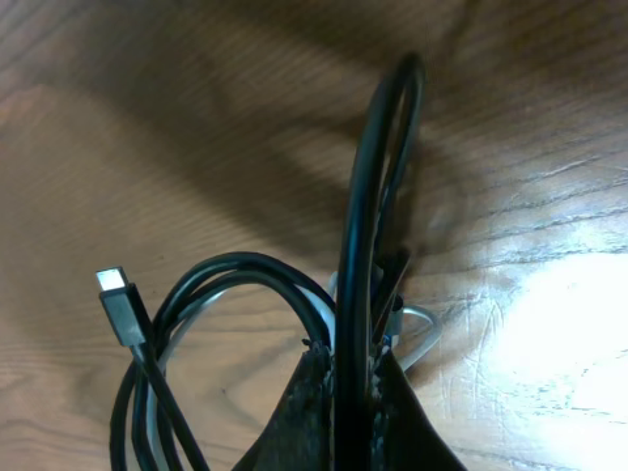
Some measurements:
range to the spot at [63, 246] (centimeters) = 31.3
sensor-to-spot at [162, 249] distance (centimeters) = 25.1
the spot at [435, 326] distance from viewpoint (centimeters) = 16.9
